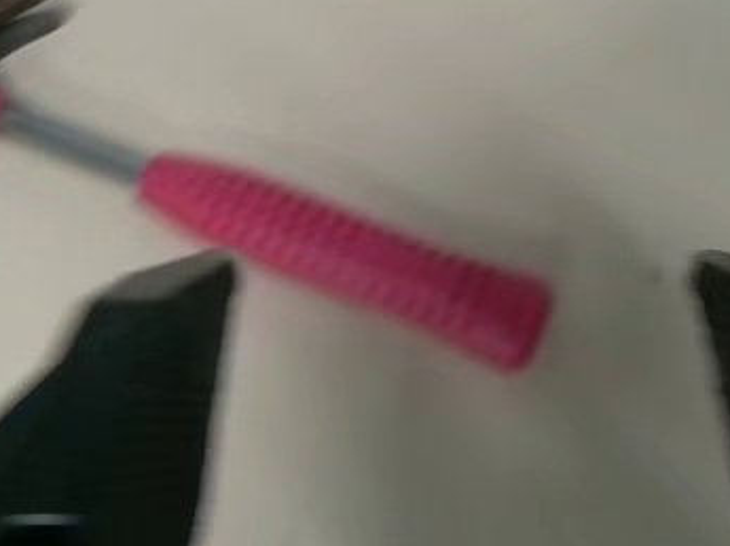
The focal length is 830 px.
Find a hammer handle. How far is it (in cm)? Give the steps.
Location: (489, 312)
Edge pixels: (149, 164), (540, 332)
Apparent span = √((540 - 149)² + (332 - 164)²) = 426 px
Real span ≈ 10.0 cm
Distance from the camera = focal length × real span / apparent span = 830 × 10.0 / 426 = 19.5 cm
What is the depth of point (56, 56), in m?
0.227
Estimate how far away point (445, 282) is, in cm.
18.3
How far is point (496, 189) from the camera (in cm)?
20.7
